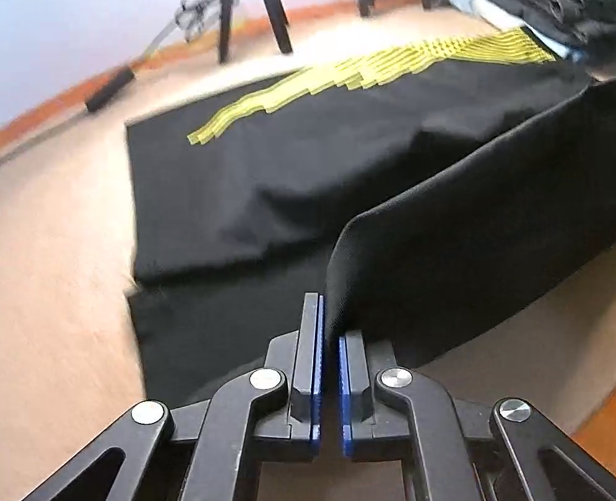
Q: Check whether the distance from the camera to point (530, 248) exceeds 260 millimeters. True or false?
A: false
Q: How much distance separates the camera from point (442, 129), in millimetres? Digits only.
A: 223
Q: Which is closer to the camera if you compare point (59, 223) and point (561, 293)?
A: point (561, 293)
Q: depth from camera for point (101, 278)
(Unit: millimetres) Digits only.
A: 234
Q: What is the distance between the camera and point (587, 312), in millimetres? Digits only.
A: 179
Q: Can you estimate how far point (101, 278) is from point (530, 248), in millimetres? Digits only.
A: 252
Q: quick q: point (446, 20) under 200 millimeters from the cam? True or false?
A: false
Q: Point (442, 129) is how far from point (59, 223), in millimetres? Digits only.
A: 305
